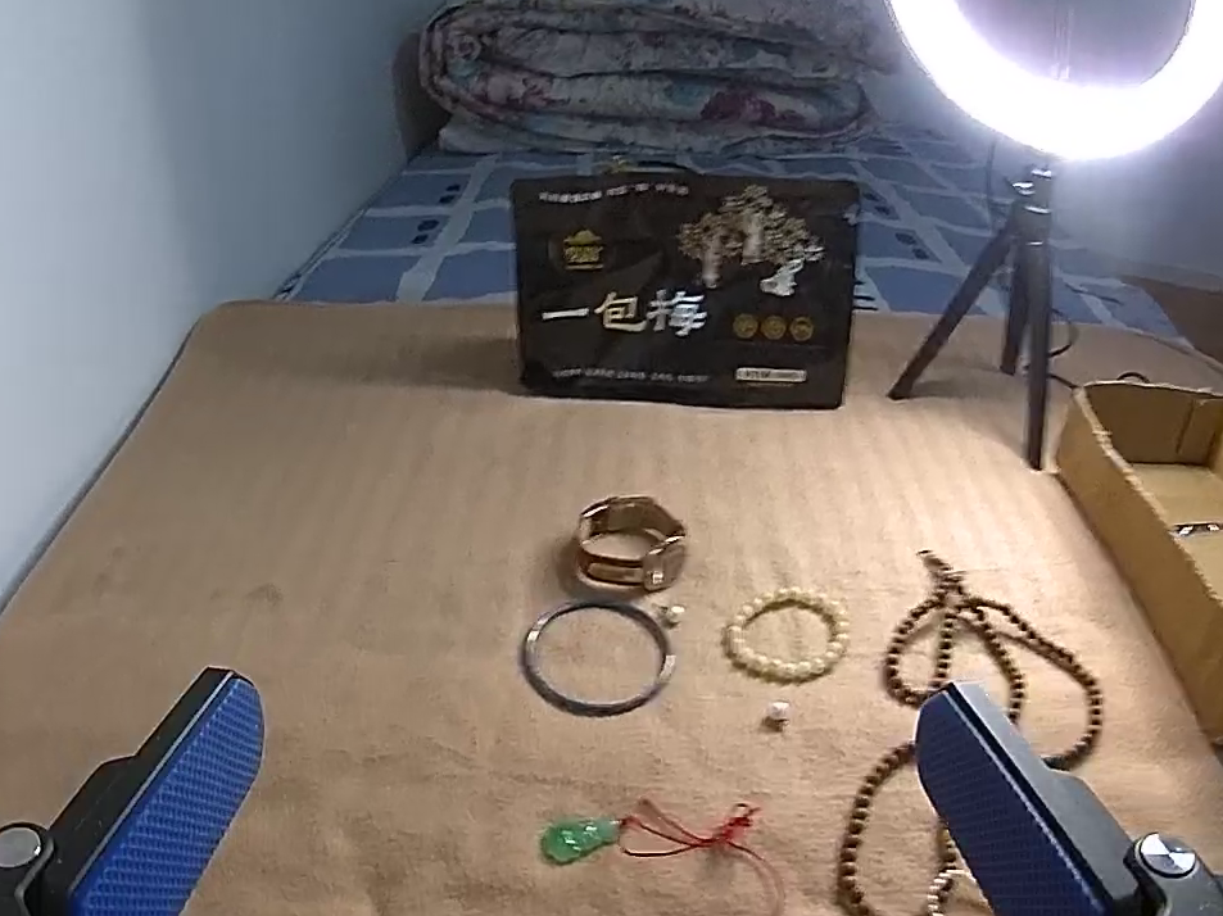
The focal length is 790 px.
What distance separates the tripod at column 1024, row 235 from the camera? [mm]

469 millimetres from the camera.

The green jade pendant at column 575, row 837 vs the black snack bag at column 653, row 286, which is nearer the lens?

The green jade pendant is closer to the camera.

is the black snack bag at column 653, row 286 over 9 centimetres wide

yes

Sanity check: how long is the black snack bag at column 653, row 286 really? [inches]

around 9.1 inches

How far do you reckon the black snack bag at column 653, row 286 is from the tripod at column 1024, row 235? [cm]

26.6 centimetres or so.

